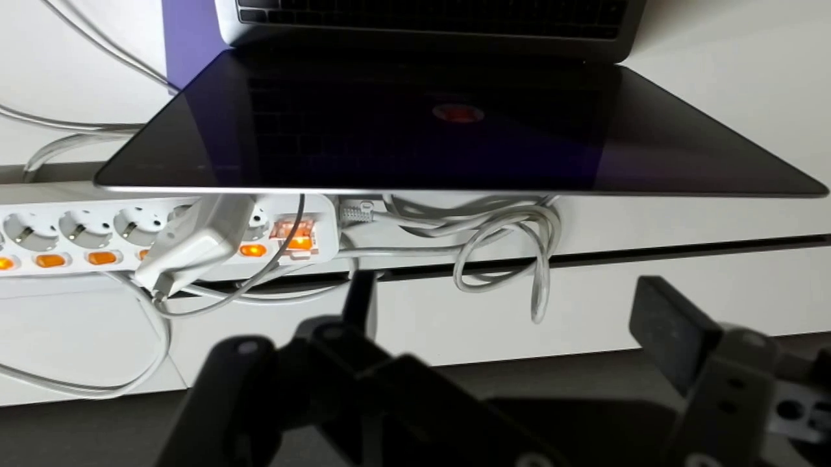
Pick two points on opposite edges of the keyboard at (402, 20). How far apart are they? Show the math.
Physical size ≈ 27.4 cm
Edges: (239, 20), (622, 20)
Size in pixels = 622 - 239 = 383 px
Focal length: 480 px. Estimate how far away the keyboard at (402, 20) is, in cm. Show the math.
Depth = focal length · physical size / size in pixels = 480 · 27.4 / 383 = 34.3 cm
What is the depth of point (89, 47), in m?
0.340
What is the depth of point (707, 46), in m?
0.379
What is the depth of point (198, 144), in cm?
20.4
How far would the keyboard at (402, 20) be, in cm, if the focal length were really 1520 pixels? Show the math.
Depth = focal length · physical size / size in pixels = 1520 · 27.4 / 383 = 108.7 cm
